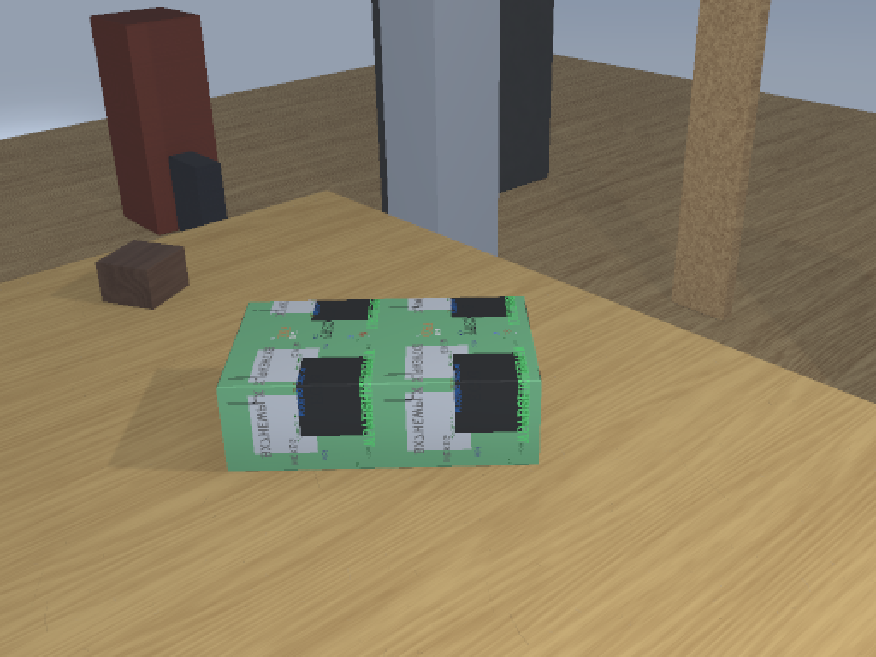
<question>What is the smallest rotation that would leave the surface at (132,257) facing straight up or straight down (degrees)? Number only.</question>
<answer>0</answer>
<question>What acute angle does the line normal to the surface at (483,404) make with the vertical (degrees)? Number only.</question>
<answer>90</answer>
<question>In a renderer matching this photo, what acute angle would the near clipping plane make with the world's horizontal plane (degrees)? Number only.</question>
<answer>63</answer>
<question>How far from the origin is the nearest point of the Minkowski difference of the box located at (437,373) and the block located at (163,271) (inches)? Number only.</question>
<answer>6.5</answer>
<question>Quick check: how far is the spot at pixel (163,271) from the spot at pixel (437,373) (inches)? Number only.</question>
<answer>13.8</answer>
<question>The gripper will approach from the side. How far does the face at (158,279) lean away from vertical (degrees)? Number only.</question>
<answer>0</answer>
